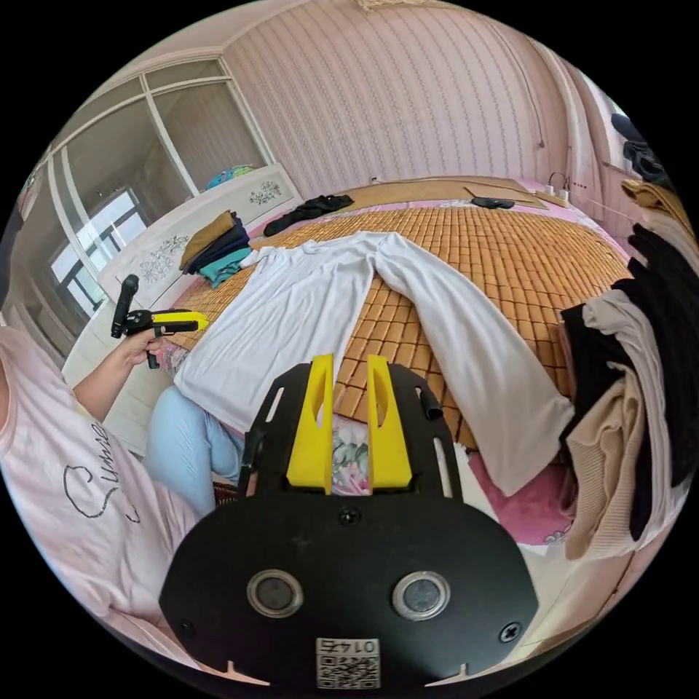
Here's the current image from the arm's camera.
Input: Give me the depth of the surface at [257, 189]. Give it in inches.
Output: 57.5 inches
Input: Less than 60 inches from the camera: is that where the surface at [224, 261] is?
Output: yes
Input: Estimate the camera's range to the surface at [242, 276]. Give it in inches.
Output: 31.8 inches
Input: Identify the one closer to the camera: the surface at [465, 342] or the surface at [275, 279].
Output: the surface at [465, 342]
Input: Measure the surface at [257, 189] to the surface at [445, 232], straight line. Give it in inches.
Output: 76.7 inches
